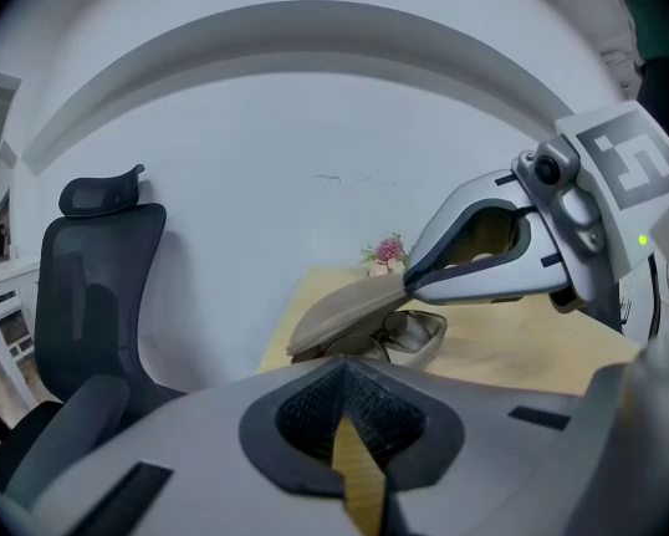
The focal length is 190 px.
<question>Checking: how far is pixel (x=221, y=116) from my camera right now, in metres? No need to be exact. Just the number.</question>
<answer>0.42</answer>
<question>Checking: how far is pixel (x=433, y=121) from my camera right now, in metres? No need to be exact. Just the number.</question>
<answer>0.44</answer>
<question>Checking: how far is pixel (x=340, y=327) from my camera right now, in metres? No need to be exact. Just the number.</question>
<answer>0.11</answer>
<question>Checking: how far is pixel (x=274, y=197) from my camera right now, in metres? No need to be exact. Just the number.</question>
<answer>0.49</answer>
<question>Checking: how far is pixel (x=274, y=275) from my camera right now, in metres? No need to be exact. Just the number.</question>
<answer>0.54</answer>
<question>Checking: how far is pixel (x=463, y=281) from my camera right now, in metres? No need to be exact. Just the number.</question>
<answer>0.10</answer>
